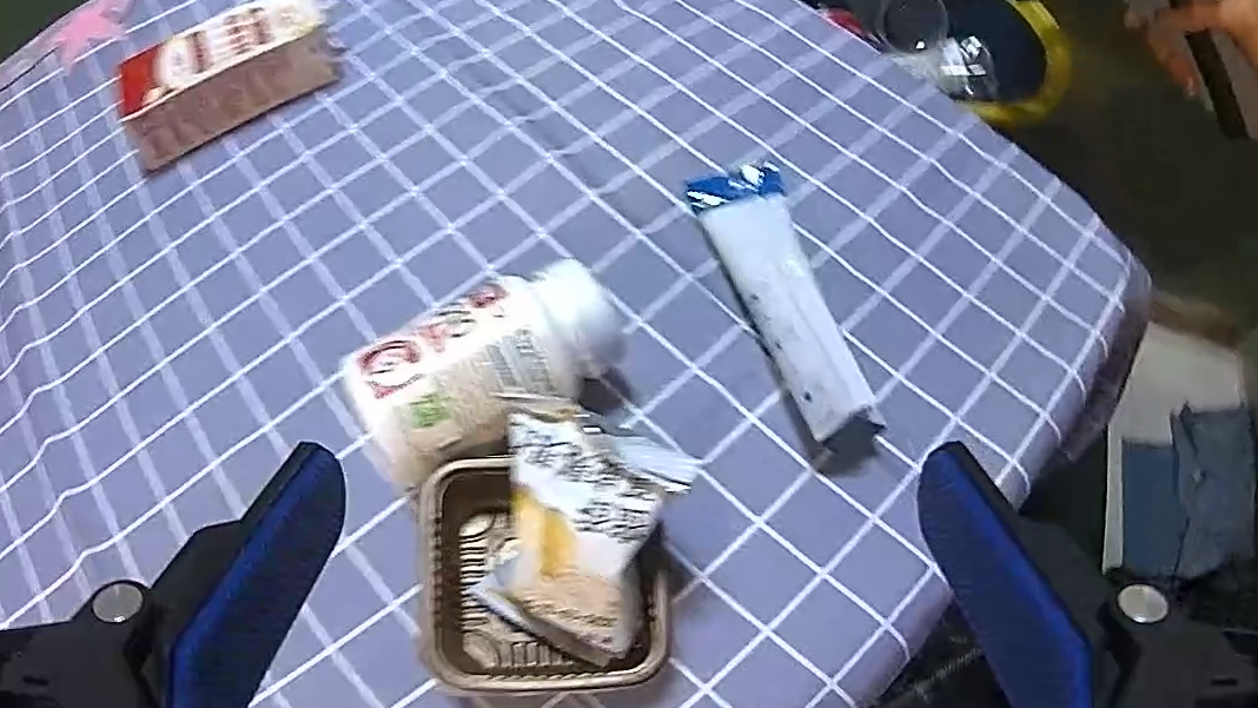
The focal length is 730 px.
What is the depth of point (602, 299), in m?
0.226
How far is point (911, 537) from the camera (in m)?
0.217
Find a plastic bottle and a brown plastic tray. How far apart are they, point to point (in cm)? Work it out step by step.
Plastic bottle: pixel (423, 389), depth ≈ 20.1 cm
Brown plastic tray: pixel (482, 655), depth ≈ 19.4 cm
Gap in the image plane ≈ 8.5 cm
Depth gap = 20.1 - 19.4 = 0.7 cm
Total distance = √(gap in the image plane² + depth gap²) = √(8.5² + 0.7²) = 8.5 cm
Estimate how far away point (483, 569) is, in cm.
21.1
